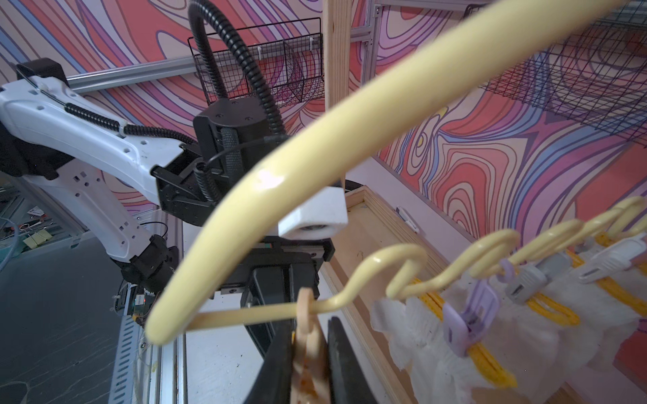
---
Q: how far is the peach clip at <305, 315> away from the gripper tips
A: 2.5 centimeters
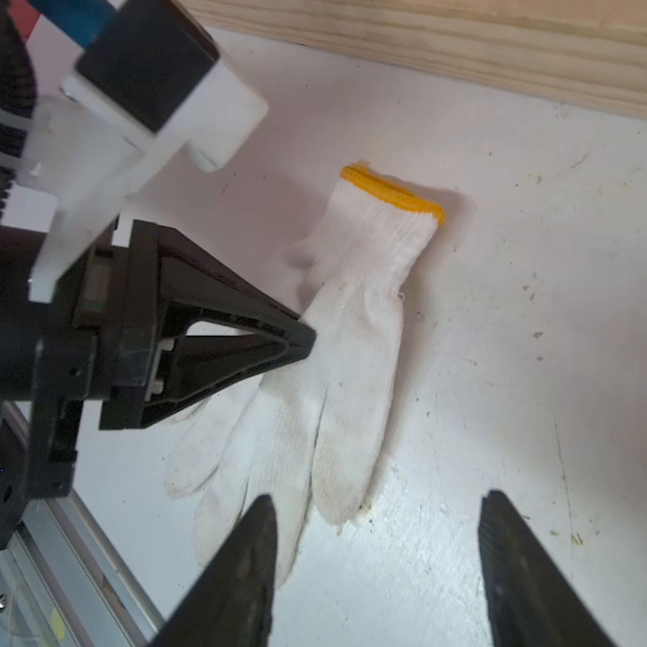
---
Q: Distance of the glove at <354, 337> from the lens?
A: 22.2 centimeters
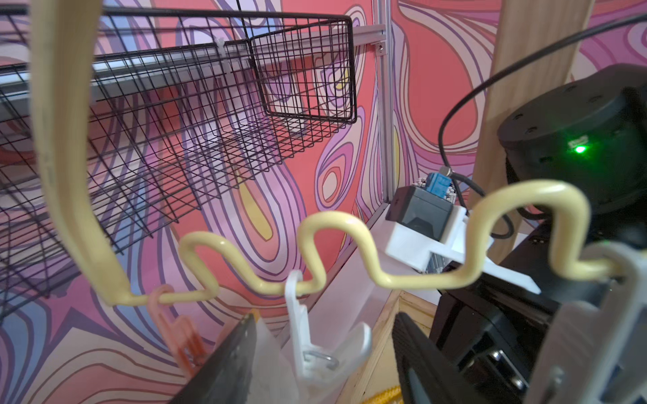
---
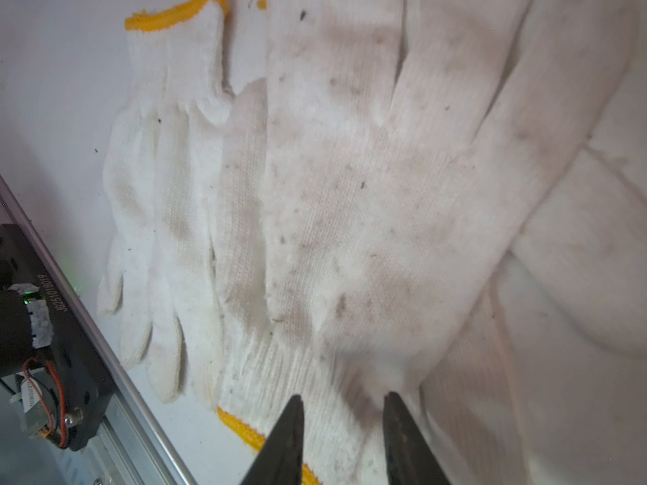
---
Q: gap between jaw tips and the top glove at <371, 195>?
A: 7.0 centimeters
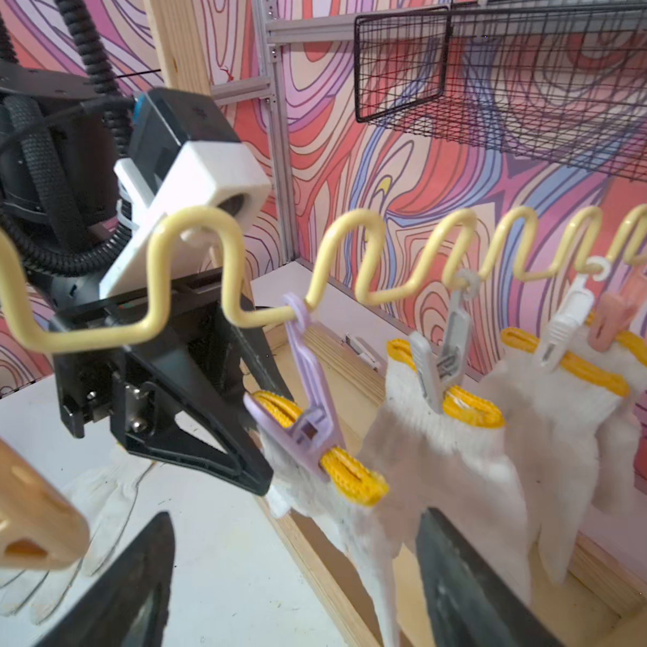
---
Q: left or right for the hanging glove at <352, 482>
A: right
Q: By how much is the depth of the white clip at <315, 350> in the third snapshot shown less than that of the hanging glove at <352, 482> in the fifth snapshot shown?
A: 4.8 centimeters
